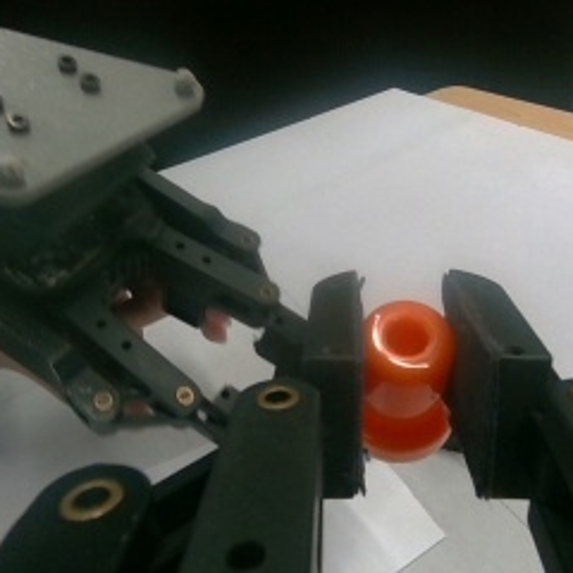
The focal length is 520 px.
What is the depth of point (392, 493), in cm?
21.5
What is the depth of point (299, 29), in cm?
81.6
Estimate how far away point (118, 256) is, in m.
0.17
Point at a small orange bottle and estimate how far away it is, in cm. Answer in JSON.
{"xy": [409, 335], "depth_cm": 9.5}
